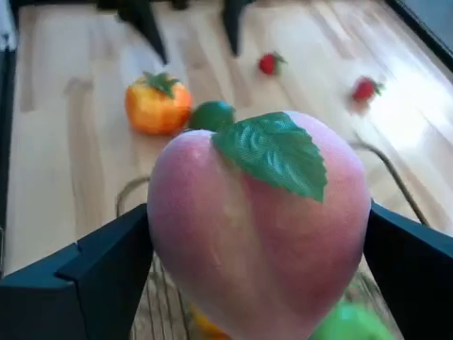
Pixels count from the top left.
Seen from the hand camera, aiming at the leaf located at (276, 150) calls for a shift up.
